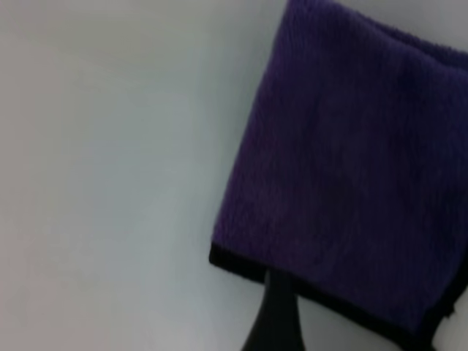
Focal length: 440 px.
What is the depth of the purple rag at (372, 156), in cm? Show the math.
Physical size ≈ 12.7 cm
Opposite edges: (323, 304), (413, 36)
Apparent size = √((413 - 323)² + (304 - 36)²) = 283 px
Distance = focal length · physical size / apparent size = 440 · 12.7 / 283 = 19.7 cm
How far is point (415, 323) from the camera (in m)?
0.207
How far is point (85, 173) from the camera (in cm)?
20.7
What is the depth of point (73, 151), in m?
0.206
